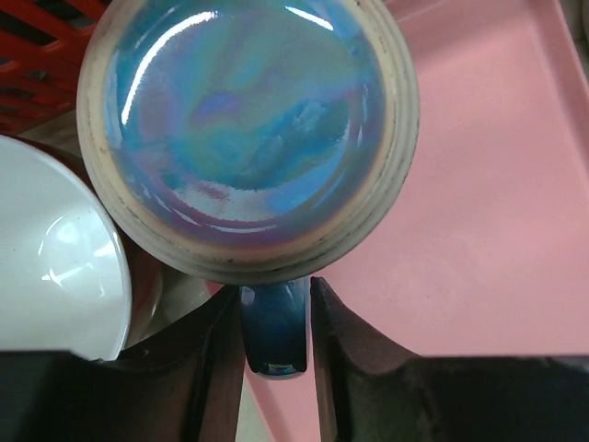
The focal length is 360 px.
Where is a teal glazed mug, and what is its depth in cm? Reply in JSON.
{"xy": [248, 128], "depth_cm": 8.1}
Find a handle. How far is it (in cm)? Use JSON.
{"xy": [274, 308], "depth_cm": 10.5}
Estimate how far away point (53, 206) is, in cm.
19.8
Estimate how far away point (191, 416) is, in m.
0.061
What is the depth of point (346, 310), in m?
0.104
